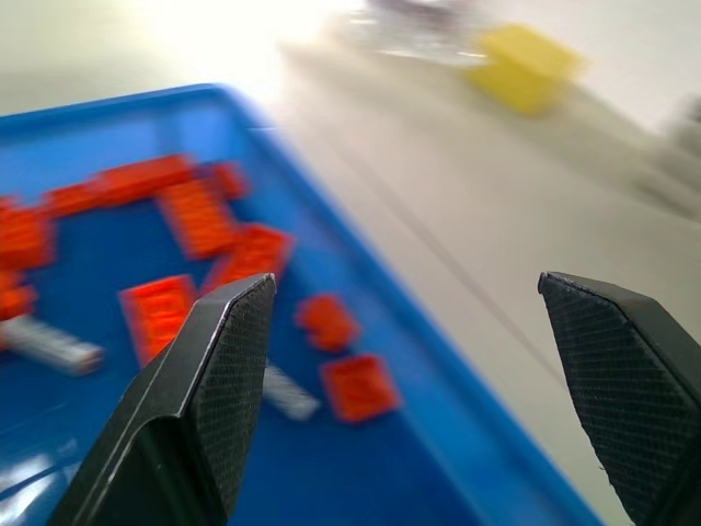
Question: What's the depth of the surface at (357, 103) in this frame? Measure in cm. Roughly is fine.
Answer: 42 centimeters.

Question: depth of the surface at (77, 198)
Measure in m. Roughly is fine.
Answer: 0.25 meters.

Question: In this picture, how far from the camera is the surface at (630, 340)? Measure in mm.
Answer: 67 millimeters.

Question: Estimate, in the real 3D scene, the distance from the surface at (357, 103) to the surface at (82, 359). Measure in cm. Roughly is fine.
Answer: 33 centimeters.

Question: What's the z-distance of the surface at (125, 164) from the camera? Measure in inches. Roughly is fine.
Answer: 10 inches.

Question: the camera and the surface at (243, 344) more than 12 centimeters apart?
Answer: No.

